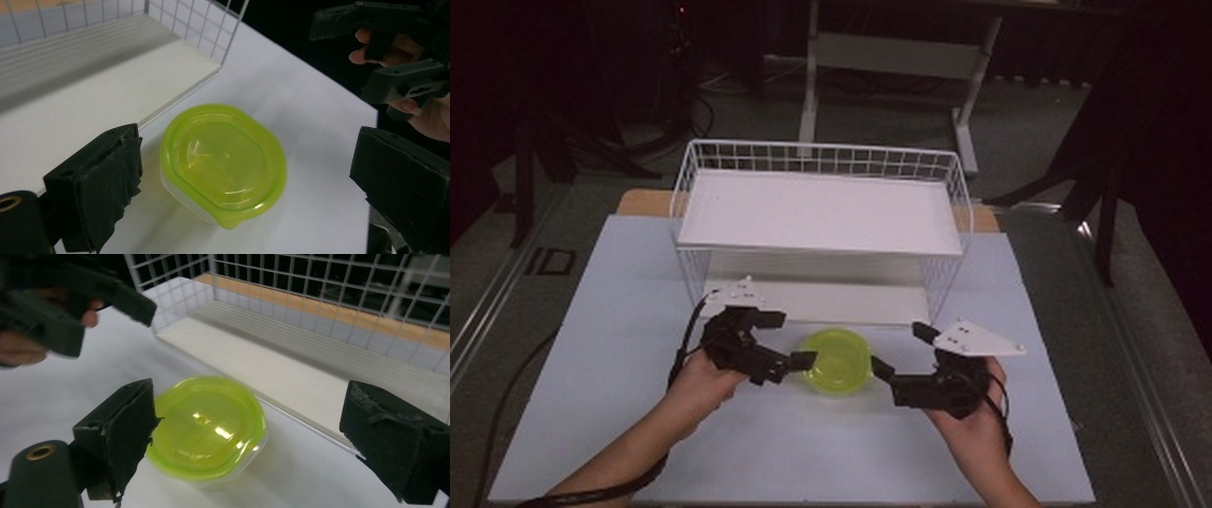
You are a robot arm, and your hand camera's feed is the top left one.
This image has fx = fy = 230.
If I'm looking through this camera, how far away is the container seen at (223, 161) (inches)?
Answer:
7 in
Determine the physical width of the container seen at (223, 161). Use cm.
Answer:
10 cm
